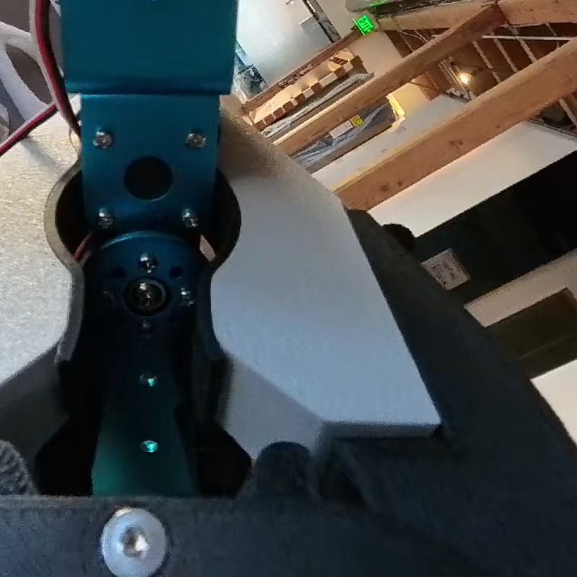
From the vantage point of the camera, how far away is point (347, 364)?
7.8 cm

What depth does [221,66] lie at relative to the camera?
7.8 centimetres

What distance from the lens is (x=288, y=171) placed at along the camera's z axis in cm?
10.4

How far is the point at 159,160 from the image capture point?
0.089 m

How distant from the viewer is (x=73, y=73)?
0.239ft

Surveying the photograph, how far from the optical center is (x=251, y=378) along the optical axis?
0.074m

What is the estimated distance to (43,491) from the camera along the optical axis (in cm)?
10.3

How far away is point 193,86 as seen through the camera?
0.259 feet
